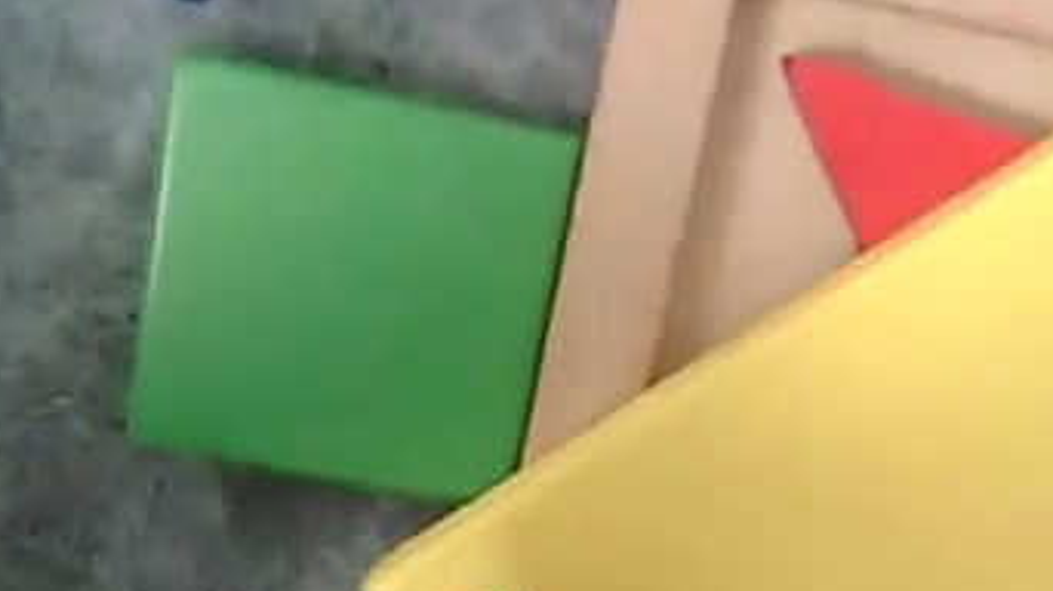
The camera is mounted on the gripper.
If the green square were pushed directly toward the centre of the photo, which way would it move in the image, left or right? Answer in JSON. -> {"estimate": "right"}
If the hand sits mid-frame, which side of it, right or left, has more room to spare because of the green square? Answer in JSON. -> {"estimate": "right"}
